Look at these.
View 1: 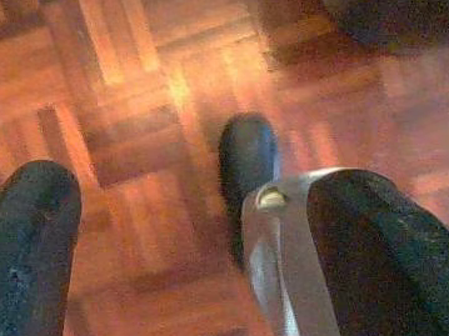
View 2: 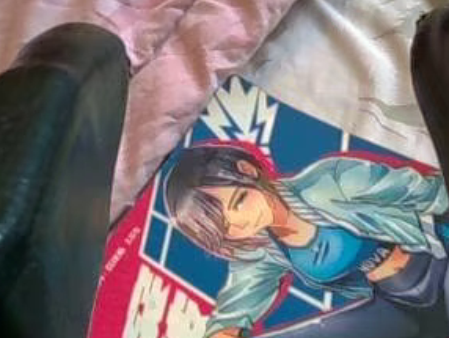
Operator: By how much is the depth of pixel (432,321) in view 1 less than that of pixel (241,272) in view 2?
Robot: 7.8 in
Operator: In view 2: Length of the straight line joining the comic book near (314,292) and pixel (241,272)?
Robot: approx. 1.2 in
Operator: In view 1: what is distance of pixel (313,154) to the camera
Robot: approx. 25.1 in
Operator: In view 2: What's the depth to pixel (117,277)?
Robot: approx. 10.7 in
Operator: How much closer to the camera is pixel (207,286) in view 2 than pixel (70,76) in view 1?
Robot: 14.1 in
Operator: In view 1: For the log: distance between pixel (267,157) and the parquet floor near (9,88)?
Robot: approx. 13.4 in
